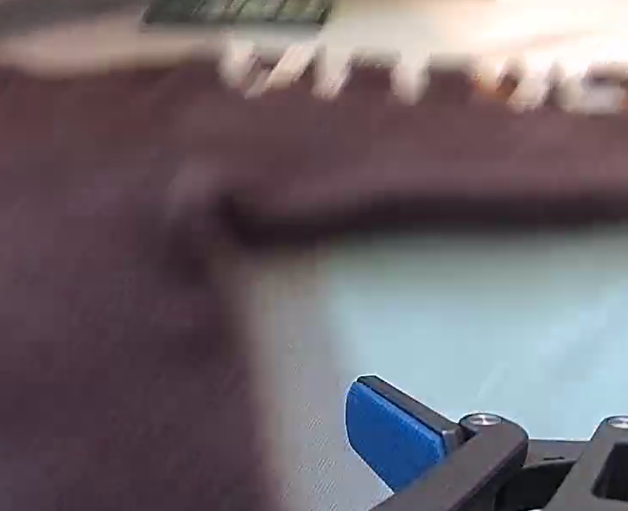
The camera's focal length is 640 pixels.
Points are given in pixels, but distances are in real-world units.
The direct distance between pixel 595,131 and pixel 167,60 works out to 27.5 centimetres.
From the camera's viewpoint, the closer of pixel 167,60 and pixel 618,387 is pixel 618,387.
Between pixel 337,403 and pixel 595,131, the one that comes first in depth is pixel 337,403.
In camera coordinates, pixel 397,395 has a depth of 12.0 centimetres.
